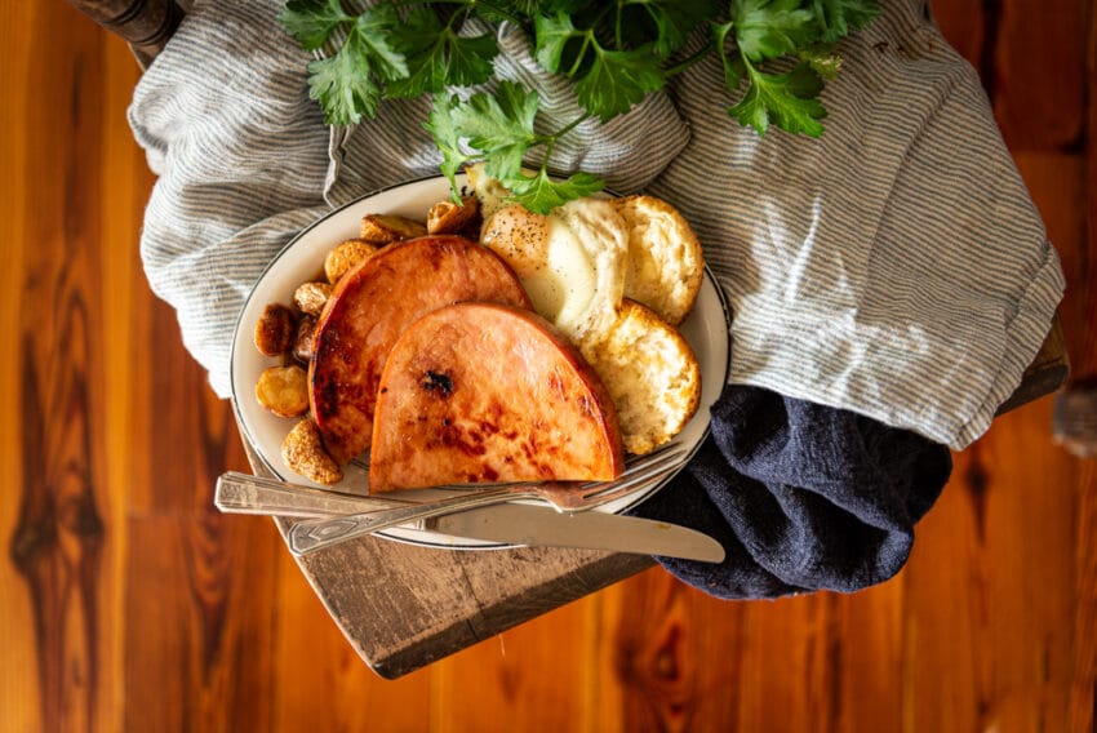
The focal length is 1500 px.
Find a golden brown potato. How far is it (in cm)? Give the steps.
Pixel: (309, 454)
Edge pixels: (291, 430), (332, 483)
Apparent size = sqrt((332 - 291)^2 + (483 - 430)^2) = 67 px
True size: about 3.1 cm
Distance = focal length * true size / apparent size = 1500 * 3.1 / 67 = 69.4 cm
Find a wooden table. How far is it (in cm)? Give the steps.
Pixel: (493, 583)
Edge pixels: (338, 622), (1061, 383)
Apparent size = sqrt((1061 - 338)^2 + (622 - 383)^2) = 761 px
True size: about 37.3 cm
Distance = focal length * true size / apparent size = 1500 * 37.3 / 761 = 73.5 cm
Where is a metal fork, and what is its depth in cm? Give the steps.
Pixel: (493, 494)
Edge pixels: (288, 537), (679, 463)
Apparent size = sqrt((679 - 288)^2 + (537 - 463)^2) = 398 px
True size: about 18.4 cm
Distance = focal length * true size / apparent size = 1500 * 18.4 / 398 = 69.3 cm
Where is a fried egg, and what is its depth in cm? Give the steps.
Pixel: (565, 261)
Edge pixels: (503, 207), (616, 309)
Apparent size = sqrt((616 - 503)^2 + (309 - 207)^2) = 152 px
True size: about 7.0 cm
Distance = focal length * true size / apparent size = 1500 * 7.0 / 152 = 69.1 cm
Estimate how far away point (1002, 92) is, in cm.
96.0
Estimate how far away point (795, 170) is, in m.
0.705
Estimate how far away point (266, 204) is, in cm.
75.6
